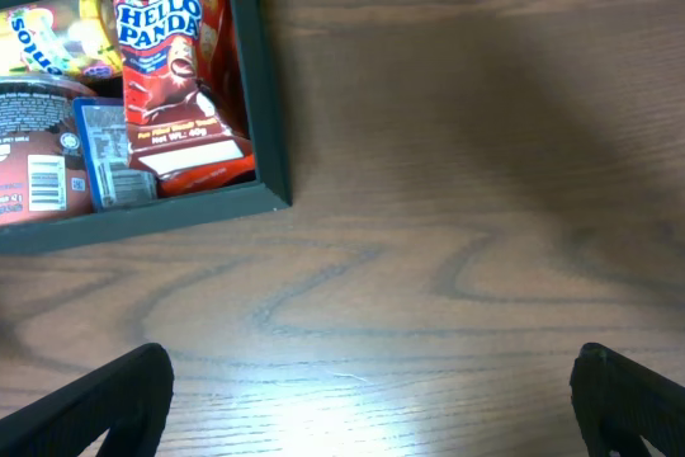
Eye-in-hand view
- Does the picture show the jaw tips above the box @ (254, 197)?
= no
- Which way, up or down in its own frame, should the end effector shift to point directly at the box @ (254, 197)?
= down
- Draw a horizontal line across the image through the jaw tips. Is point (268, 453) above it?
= no
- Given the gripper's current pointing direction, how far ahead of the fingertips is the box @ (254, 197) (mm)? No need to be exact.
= 176
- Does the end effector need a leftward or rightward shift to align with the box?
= left
